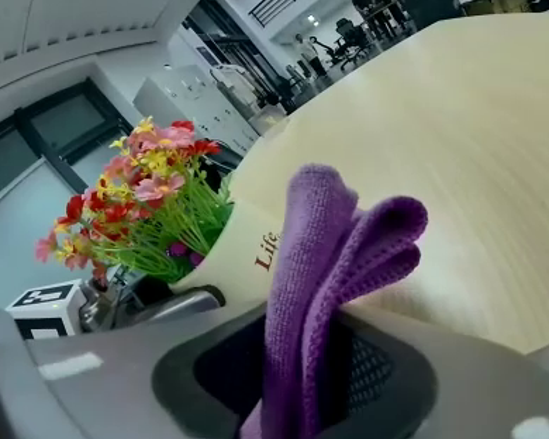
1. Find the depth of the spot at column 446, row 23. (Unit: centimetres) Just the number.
42.5
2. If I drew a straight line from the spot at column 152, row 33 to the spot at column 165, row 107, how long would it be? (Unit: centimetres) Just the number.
180.2
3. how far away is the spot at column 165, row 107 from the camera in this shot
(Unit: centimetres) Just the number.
188.9
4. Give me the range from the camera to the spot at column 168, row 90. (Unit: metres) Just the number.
1.840
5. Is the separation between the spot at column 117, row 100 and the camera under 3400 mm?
yes
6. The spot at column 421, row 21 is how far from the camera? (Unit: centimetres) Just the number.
117.8
